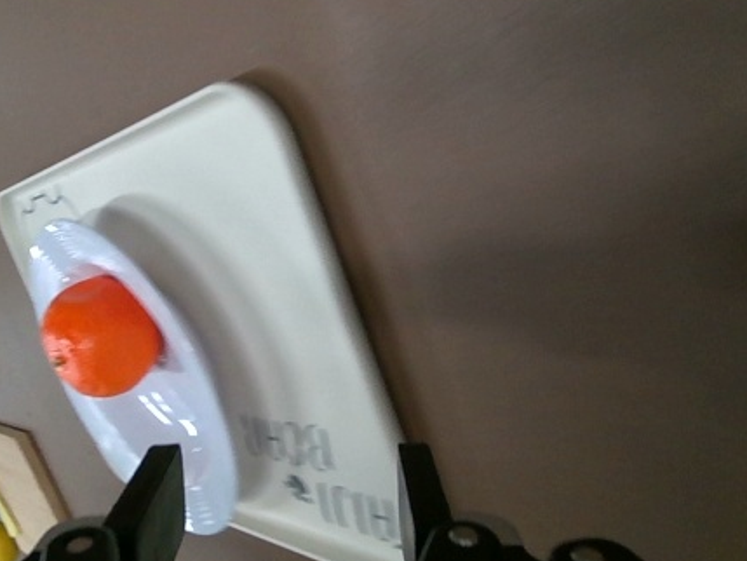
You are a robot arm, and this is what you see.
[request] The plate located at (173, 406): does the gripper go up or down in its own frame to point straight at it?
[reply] Down
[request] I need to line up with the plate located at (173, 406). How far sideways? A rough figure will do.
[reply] 99 millimeters left
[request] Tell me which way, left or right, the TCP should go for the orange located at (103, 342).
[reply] Left
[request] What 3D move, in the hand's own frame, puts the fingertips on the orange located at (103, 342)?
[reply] 125 millimeters left, 37 millimeters down, 239 millimeters forward
